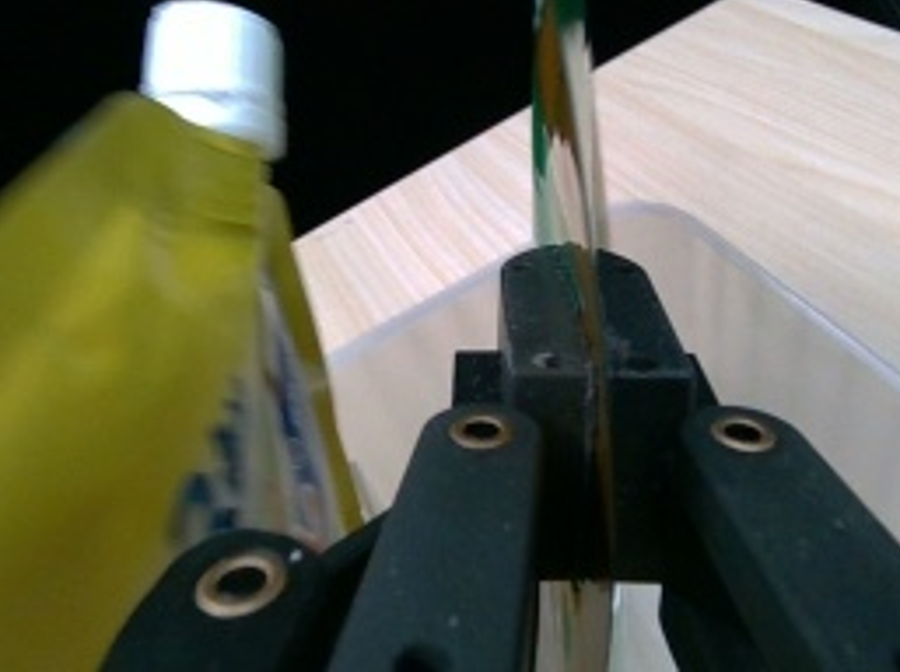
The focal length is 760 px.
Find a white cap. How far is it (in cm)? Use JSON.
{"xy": [215, 50], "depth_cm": 11.8}
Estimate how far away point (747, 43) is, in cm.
42.8
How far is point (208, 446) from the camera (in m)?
0.099
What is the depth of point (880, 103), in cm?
36.4
